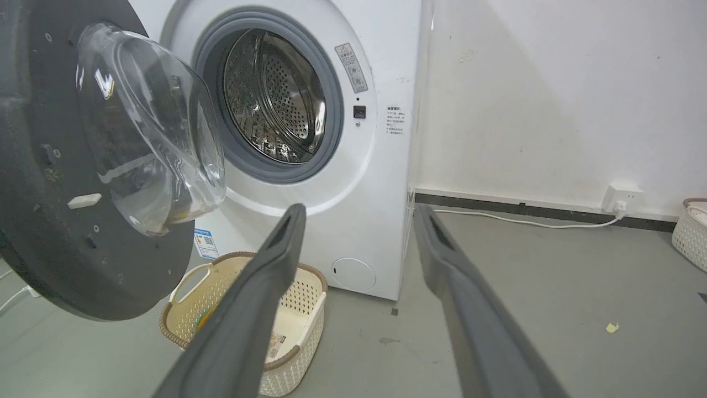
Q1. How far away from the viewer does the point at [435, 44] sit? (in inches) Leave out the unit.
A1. 32.8

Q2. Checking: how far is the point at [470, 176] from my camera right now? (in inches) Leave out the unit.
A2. 39.8

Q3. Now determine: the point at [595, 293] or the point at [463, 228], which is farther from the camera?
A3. point at [463, 228]

